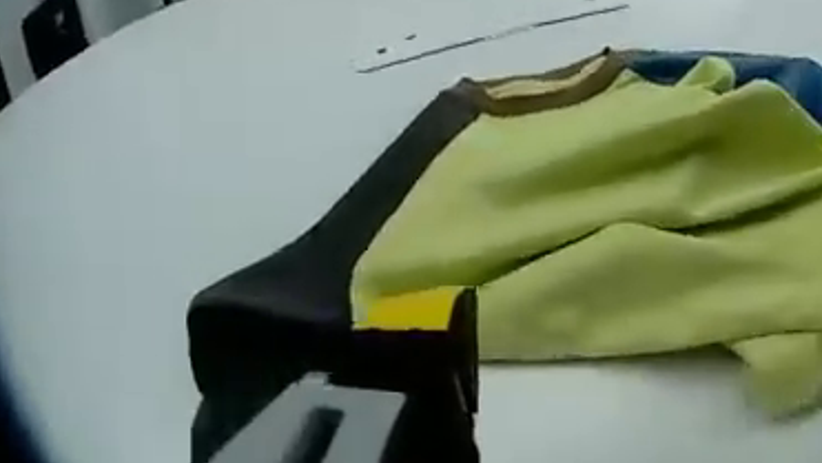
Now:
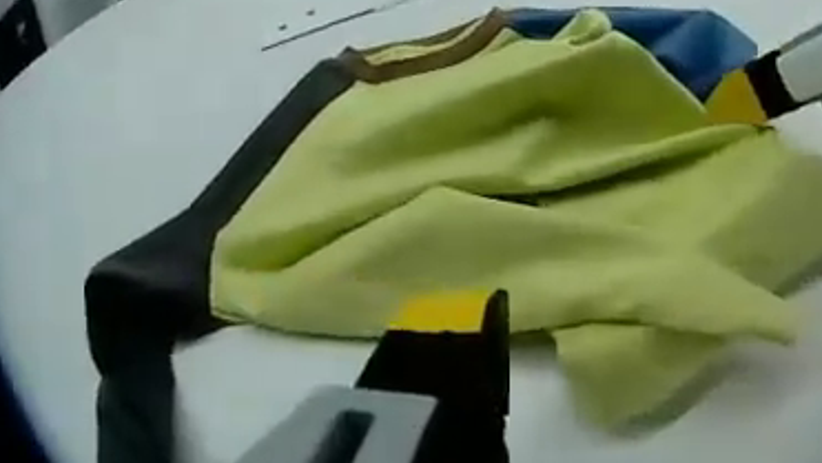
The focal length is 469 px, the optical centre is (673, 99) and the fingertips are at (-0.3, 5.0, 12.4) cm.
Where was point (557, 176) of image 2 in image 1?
[717, 208]
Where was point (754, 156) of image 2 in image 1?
out of view
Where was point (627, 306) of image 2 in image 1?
[803, 318]
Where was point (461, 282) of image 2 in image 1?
[646, 305]
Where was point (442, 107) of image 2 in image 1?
[598, 145]
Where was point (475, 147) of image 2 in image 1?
[628, 181]
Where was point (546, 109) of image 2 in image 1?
[695, 147]
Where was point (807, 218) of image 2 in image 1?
out of view
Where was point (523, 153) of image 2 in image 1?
[682, 188]
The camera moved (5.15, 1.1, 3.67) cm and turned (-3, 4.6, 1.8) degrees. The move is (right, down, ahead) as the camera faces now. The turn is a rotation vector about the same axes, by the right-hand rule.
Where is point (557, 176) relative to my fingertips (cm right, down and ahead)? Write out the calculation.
Same point in image 1: (717, 208)
Lens distortion: small
With the camera's turn undone = (717, 208) rotated by (3, -4.6, -1.8) degrees = (682, 181)
Parallax in x = 682 - 557 = 125 px
Pixels from centre = 682 - 673 = 9 px
Depth = (focal length * move right - pixels from centre * move ahead) / parallax = (469 * 5.15 - 9 * 3.67) / 125 = (2415.35 - 33.03) / 125 = 2382.32 / 125 = 19.1 cm
Right of the camera: about -4.9 cm
Down from the camera: about 3.2 cm
Offset = (right, down, depth) - fingertips = (-4.9, 3.2, 19.1) - (-0.3, 5.0, 12.4) = (-4.6, -1.8, 6.7) cm
Between the fingers? no
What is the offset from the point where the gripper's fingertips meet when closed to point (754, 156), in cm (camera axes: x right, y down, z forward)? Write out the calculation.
Same point in image 1: out of view, so can't triangulate
Depth by eye: about 19.2 cm
Right of the camera = (x - centre x) * depth / focal length = (754 - 673) * 19.2 / 469 = 3.3 cm
Down from the camera = (y - centre y) * depth / focal length = (156 - 99) * 19.2 / 469 = 2.3 cm
Offset = (right, down, depth) - fingertips = (3.3, 2.3, 19.2) - (-0.3, 5.0, 12.4) = (3.6, -2.7, 6.8) cm
Between the fingers? no
